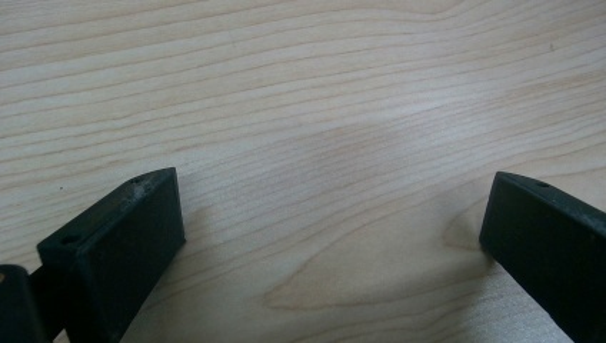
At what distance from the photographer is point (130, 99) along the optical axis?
117 millimetres

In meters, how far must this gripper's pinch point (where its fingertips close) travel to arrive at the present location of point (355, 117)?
0.028

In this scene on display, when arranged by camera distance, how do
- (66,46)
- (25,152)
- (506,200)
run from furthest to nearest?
(66,46)
(25,152)
(506,200)

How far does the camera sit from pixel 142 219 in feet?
0.224

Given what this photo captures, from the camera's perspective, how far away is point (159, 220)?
0.075m

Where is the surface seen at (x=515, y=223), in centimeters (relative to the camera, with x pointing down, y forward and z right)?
(1.2, 7.1, 4.9)

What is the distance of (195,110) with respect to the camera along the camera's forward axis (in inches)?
4.53

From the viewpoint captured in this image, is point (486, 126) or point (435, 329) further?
point (486, 126)

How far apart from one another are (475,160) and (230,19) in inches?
4.52

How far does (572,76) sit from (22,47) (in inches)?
8.88

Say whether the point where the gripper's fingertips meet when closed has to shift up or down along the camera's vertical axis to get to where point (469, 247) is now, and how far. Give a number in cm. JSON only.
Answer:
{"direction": "down", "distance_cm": 1.7}

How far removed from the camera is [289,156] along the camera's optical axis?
4.24 inches

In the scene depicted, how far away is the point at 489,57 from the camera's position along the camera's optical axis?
12.8 centimetres

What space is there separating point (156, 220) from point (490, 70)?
13.3 centimetres

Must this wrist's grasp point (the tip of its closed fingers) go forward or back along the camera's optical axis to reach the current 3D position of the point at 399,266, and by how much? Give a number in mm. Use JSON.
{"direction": "back", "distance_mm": 20}

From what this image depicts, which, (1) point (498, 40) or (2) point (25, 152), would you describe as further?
(1) point (498, 40)

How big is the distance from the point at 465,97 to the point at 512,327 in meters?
0.080

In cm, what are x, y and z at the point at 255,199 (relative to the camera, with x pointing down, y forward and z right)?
(0.9, 10.1, -1.5)

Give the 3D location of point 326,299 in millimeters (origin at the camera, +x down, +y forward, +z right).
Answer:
(37, 88, 7)

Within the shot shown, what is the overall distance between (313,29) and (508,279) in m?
0.117

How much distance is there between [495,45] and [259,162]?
0.368 feet

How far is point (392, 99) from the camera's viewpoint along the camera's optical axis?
0.387 feet

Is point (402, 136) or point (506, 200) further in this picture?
point (402, 136)

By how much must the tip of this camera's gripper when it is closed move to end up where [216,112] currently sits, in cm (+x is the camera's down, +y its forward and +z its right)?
(-2.9, 0.2, -4.2)

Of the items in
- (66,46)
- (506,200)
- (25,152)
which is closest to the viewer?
(506,200)

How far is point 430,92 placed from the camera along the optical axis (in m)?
0.120

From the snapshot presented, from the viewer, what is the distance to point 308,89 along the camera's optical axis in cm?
12.0
